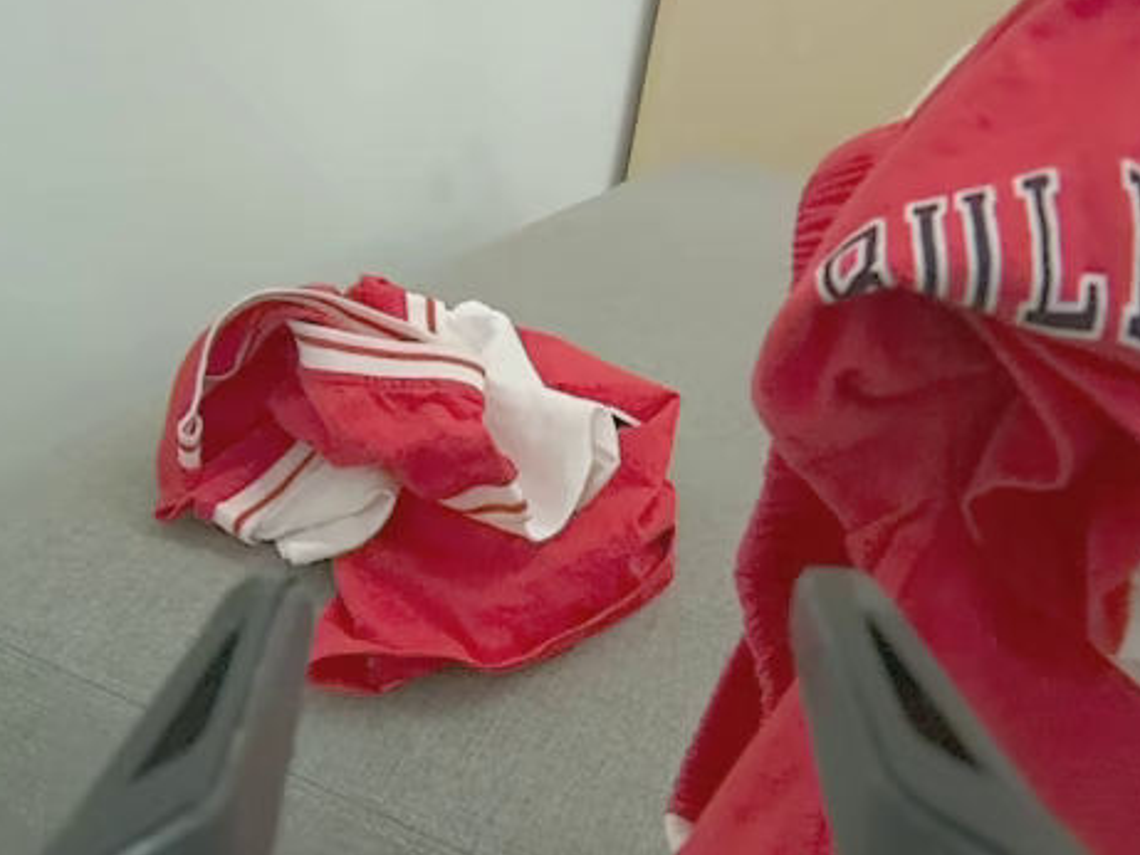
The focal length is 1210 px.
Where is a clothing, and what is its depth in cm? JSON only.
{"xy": [406, 443], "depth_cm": 42.5}
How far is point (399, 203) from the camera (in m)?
1.182
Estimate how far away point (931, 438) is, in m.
0.177
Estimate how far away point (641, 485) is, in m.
0.461
